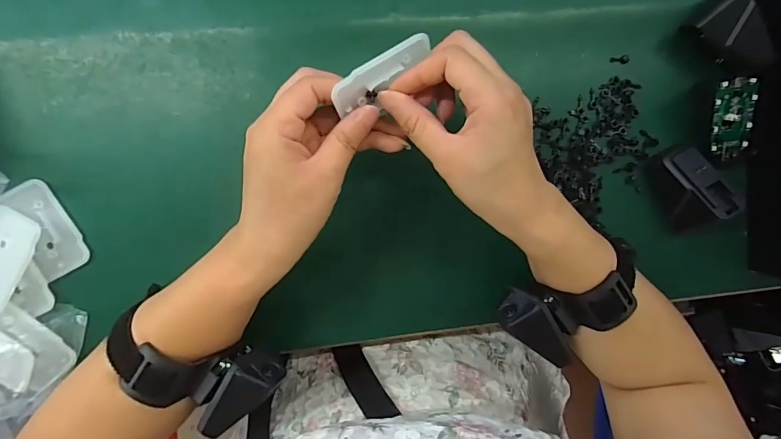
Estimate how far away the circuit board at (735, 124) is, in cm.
34.3
